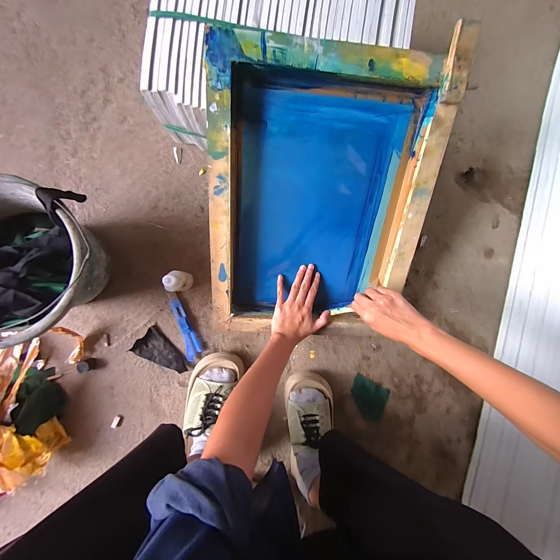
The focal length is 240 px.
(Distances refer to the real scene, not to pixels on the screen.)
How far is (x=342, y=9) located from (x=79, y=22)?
531 mm

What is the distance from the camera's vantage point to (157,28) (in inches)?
14.37

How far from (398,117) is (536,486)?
0.724 m

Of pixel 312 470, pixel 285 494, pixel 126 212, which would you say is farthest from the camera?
pixel 126 212

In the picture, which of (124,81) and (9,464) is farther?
(124,81)

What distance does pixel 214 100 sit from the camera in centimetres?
33.7

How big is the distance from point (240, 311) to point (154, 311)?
182mm

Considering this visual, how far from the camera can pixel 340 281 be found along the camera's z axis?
49.3cm

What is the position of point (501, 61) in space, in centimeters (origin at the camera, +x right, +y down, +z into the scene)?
(50.5, -49.7, 53.7)

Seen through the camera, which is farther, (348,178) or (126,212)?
(126,212)

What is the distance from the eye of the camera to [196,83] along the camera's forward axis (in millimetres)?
374

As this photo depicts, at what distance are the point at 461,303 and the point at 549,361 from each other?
0.175m

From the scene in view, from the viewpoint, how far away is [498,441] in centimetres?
50.3

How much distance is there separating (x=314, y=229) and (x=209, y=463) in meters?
0.377

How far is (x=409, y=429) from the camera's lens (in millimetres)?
549

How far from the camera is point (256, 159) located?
1.315ft

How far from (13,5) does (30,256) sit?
54.5 centimetres

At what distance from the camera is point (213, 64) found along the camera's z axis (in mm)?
322

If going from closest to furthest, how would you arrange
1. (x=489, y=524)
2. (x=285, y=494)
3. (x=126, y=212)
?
(x=489, y=524), (x=285, y=494), (x=126, y=212)

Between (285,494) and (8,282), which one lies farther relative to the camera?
(285,494)

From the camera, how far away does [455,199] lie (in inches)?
21.15

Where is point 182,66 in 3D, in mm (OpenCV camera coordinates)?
(-154, -336, 371)

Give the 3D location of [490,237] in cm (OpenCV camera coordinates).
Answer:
(49.4, -9.9, 55.3)
